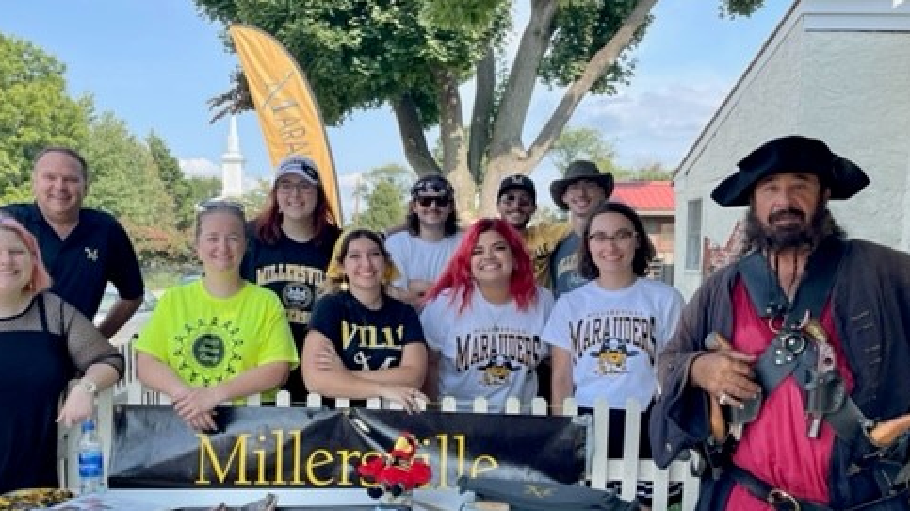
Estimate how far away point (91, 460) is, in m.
2.776
